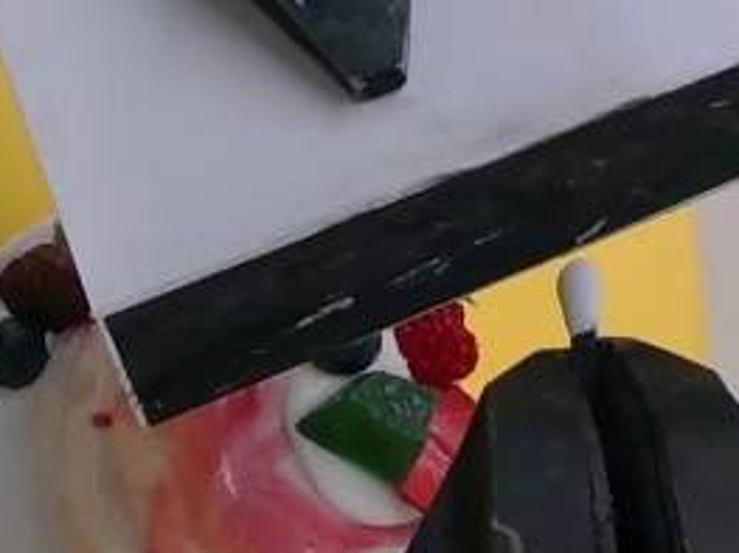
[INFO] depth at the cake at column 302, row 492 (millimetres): 208
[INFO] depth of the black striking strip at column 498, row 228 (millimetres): 109
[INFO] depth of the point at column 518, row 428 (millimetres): 79
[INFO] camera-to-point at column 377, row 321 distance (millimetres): 109
